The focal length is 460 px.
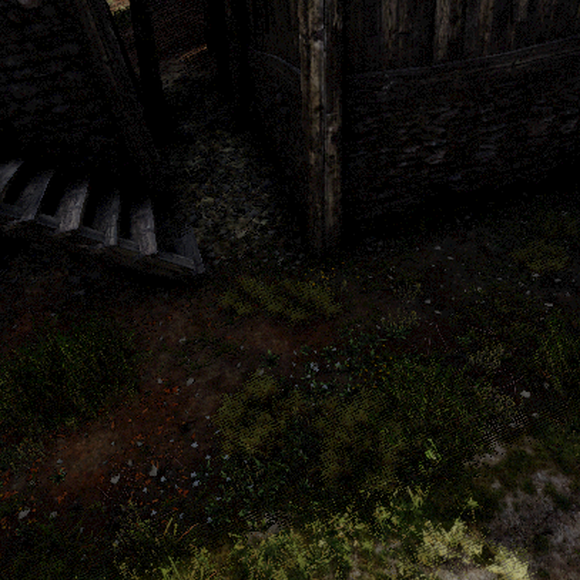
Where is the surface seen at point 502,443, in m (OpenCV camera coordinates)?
(2.11, 1.53, 4.55)

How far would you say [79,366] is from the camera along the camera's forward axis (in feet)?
18.1

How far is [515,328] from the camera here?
5.71 metres

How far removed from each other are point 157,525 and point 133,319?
3215 mm

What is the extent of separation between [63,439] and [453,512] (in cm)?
422

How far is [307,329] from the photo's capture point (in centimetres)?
625

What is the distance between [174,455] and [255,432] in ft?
3.07

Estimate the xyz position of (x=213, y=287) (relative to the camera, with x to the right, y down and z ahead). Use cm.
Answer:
(-120, -5, 712)

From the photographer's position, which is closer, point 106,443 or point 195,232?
point 106,443

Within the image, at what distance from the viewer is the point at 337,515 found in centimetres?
405

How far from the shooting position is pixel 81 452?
16.8 feet

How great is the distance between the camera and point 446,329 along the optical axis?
5899 millimetres

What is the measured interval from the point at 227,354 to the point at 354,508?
2.63 m

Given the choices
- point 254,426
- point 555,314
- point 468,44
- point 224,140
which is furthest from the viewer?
point 224,140

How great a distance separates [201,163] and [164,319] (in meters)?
4.39

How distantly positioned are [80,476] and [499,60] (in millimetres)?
7686

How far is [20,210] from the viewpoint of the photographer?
6.21 meters

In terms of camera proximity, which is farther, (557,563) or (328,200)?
(328,200)

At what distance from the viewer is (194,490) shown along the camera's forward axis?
4587 millimetres

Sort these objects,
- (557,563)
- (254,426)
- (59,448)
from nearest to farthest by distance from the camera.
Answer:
1. (557,563)
2. (254,426)
3. (59,448)

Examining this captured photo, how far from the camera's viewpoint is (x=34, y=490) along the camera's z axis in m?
4.81

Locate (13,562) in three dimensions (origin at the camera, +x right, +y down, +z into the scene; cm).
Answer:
(-253, 248, 425)
